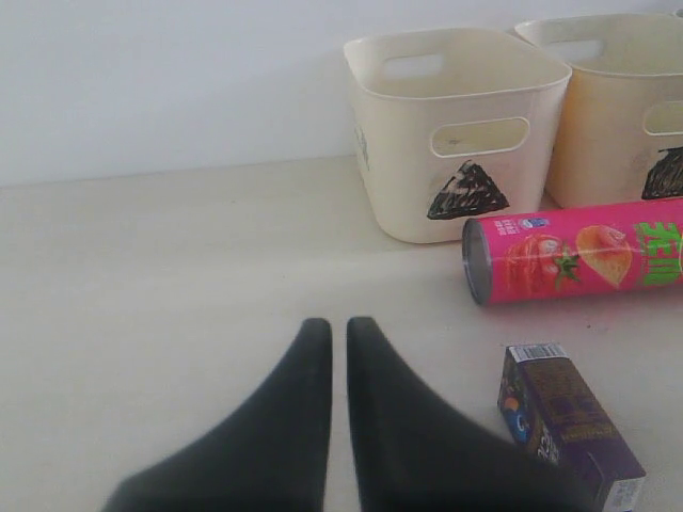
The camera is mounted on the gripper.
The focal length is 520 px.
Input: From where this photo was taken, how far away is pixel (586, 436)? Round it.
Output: 25 cm
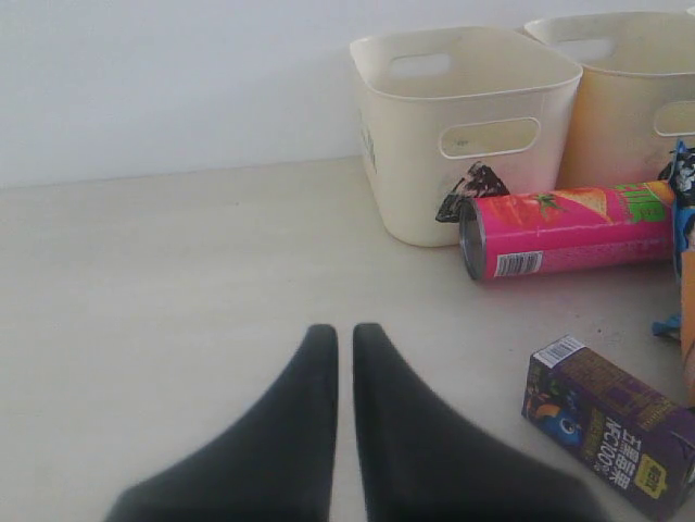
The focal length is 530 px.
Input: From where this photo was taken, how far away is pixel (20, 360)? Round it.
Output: 40 cm
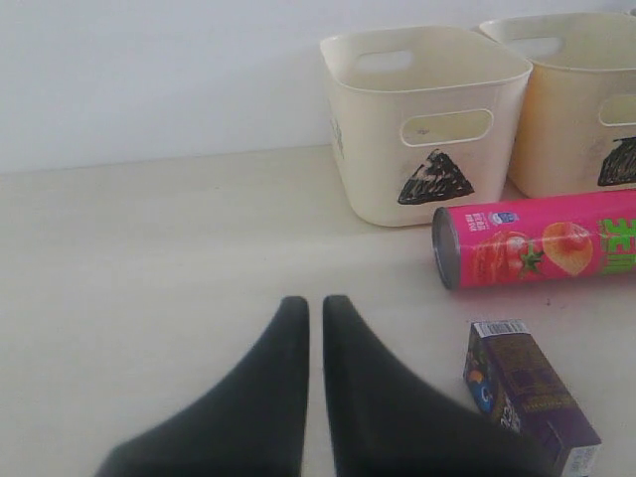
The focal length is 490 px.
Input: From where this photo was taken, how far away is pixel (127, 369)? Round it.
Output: 36 cm
